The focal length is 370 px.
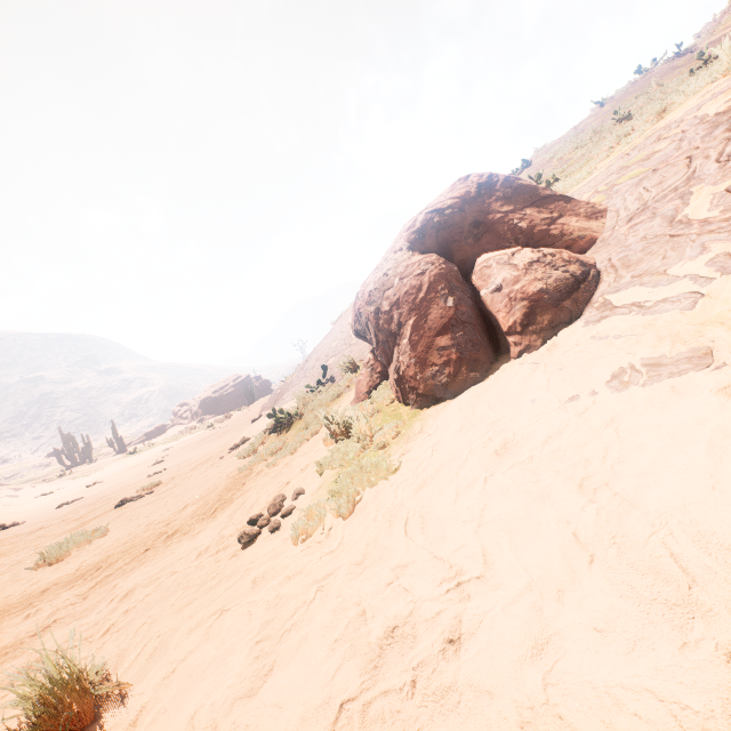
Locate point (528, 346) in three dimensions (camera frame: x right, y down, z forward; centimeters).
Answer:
(167, -19, 375)

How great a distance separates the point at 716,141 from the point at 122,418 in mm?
91408

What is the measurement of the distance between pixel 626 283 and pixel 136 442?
182 ft

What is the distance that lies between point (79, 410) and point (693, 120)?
9747 cm

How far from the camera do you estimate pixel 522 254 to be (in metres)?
4.18

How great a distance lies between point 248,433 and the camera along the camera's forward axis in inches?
436

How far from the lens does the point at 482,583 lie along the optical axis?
170cm

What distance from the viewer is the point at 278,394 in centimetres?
1870

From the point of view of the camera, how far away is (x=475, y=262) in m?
5.03

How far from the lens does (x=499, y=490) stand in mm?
2244

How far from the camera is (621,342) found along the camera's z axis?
2873 mm

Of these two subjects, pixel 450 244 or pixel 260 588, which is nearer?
pixel 260 588

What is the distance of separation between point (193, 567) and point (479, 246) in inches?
197

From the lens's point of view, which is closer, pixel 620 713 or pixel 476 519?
pixel 620 713

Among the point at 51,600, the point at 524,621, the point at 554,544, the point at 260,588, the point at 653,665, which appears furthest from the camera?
the point at 51,600

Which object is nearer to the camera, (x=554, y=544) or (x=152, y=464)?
(x=554, y=544)

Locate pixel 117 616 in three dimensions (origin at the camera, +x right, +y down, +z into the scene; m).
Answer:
(-2.09, 2.11, 3.08)

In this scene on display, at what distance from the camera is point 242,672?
1.90 meters

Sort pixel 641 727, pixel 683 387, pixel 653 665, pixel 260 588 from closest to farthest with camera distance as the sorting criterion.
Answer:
pixel 641 727 → pixel 653 665 → pixel 683 387 → pixel 260 588

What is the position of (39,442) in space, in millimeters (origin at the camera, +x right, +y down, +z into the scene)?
(-61896, 14634, 69375)

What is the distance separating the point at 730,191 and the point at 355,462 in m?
4.33

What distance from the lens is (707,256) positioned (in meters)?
3.04

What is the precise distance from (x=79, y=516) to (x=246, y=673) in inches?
380
